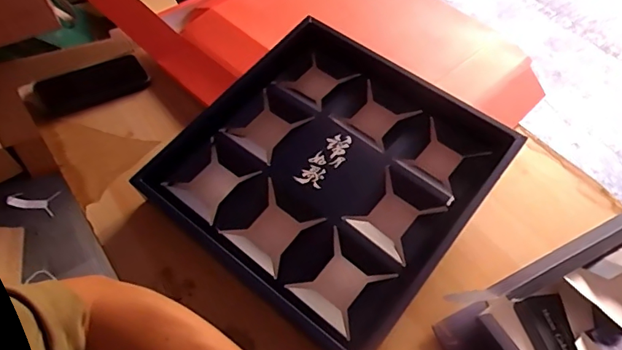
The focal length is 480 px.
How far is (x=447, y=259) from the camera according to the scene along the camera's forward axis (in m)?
0.584

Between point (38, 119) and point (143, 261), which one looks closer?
point (143, 261)

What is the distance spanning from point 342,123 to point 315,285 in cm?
20.4

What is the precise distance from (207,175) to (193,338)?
0.211 meters

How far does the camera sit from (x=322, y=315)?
1.639 ft

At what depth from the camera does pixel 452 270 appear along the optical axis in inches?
22.61

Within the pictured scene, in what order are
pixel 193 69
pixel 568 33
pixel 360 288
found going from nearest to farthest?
pixel 360 288
pixel 193 69
pixel 568 33

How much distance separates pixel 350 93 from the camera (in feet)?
2.076

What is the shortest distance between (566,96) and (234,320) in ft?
6.016

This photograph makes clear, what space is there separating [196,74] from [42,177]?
974 mm

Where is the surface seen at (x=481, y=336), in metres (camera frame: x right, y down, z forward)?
(0.180, 0.170, 0.504)

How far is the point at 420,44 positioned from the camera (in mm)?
776

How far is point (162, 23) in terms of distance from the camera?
75.3cm

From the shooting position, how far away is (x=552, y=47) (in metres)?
2.094

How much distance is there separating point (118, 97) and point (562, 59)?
1.942 m

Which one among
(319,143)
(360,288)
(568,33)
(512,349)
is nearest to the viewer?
(512,349)

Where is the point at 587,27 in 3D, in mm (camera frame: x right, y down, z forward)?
(1296, -688, 2245)

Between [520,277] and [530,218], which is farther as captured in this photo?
[530,218]

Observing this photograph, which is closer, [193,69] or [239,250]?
[239,250]

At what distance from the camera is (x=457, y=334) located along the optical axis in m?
0.512

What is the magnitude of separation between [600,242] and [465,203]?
163mm

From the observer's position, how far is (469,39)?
764 mm

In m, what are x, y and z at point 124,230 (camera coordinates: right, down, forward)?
(-0.222, 0.067, 0.570)
